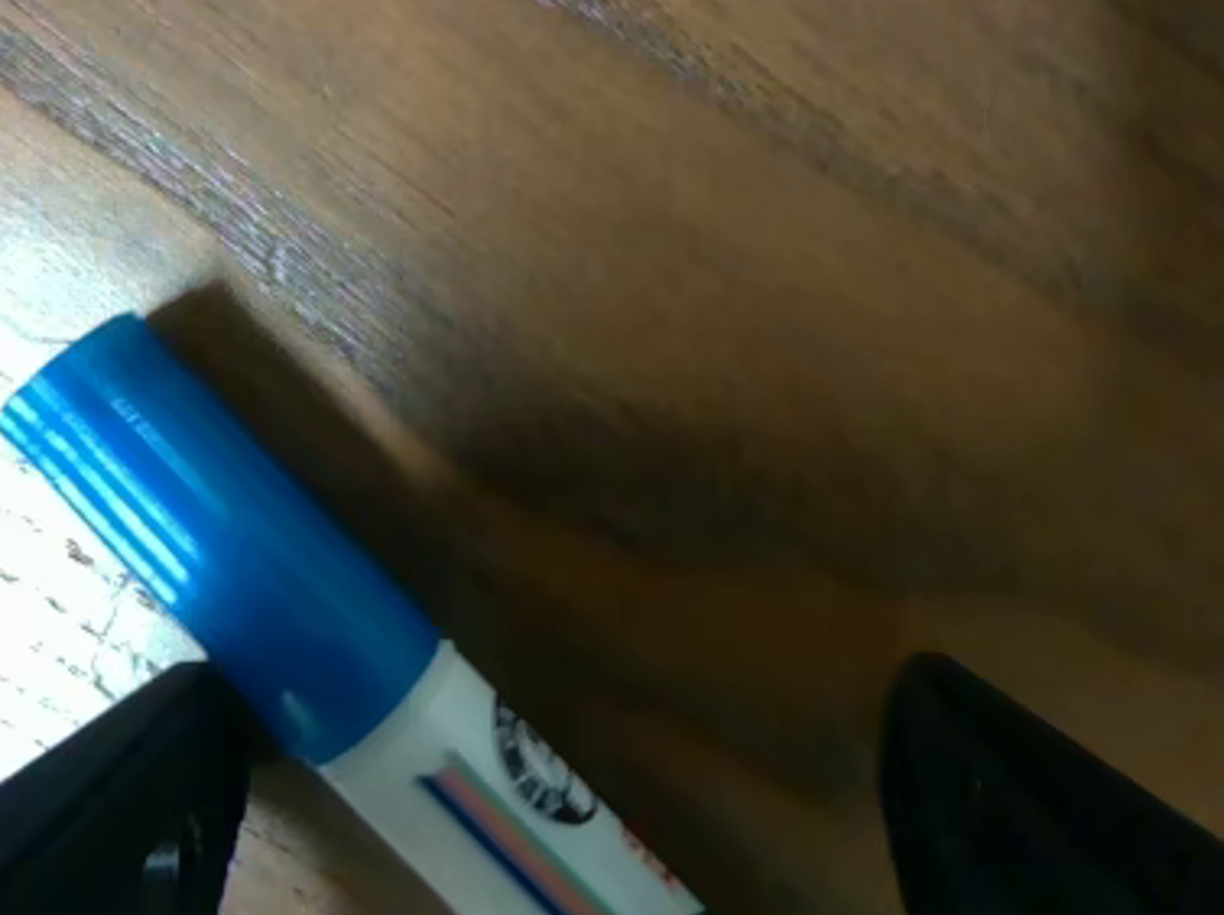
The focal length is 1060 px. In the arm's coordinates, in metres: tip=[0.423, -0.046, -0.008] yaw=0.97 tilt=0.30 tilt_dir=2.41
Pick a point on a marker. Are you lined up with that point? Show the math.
Marker: at (378, 705)
Going straight down, the gripper lands at: (549, 736)
Gap right in the image ≈ -0.015 m
Gap up in the image ≈ 0.007 m
Image right, in the arm's axes = (cos(yaw), sin(yaw)) = (cos(0.97), sin(0.97)) = (0.565, 0.825)
Image up, in the arm's axes = (-sin(yaw), cos(yaw)) = (-0.825, 0.565)
Move = gap right × image right + gap up × image up = -0.015 × (0.565, 0.825) + 0.007 × (-0.825, 0.565) = (-0.014, -0.008) m
Goal = tip + move = (0.423, -0.046) + (-0.014, -0.008) = (0.409, -0.054) m
Length of the move = √((-0.014)² + (-0.008)²) = 0.016 m
Lined up (within 0.02 m)? 0.016 < 0.02, so yes
